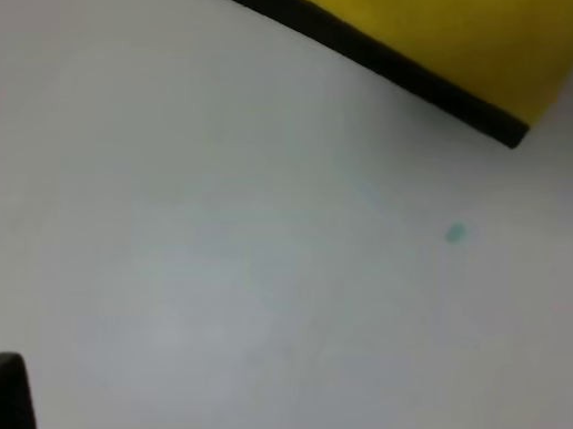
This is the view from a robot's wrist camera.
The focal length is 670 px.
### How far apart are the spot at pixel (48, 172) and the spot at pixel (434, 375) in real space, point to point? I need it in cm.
About 18.3 cm.

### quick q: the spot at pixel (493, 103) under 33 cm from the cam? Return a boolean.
True

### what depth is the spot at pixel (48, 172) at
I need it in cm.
I'd estimate 29.2 cm.

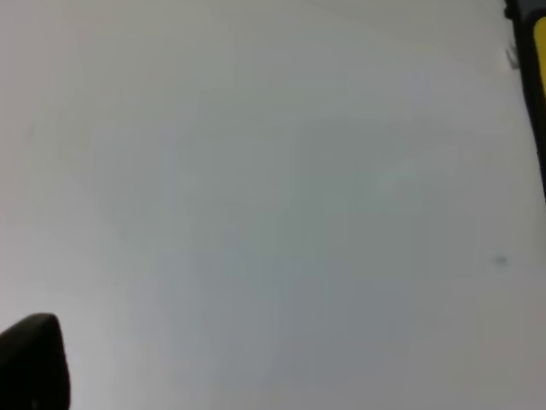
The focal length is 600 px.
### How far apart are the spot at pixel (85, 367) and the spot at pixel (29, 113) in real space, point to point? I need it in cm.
About 19.6 cm.

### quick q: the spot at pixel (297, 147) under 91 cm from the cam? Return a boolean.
True

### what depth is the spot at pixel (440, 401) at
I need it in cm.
I'd estimate 35.0 cm.

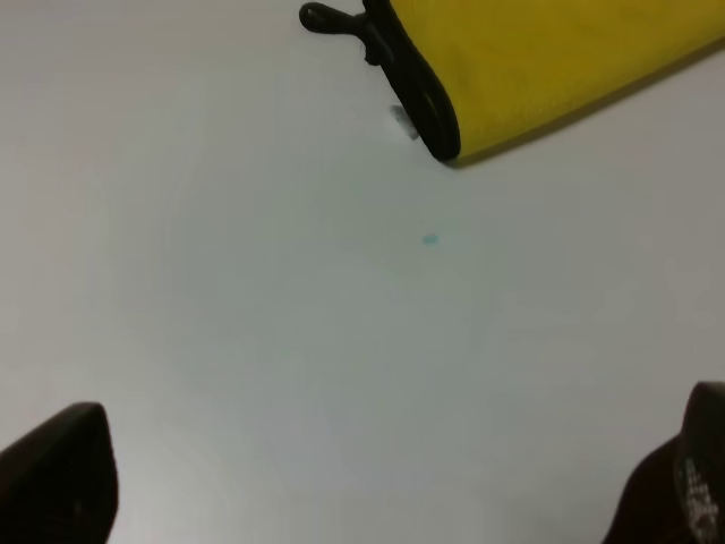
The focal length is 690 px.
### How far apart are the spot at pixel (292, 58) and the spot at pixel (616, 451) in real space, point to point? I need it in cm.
About 31.1 cm.

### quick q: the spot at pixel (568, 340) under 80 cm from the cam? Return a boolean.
True

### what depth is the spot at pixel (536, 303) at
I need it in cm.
I'd estimate 38.7 cm.

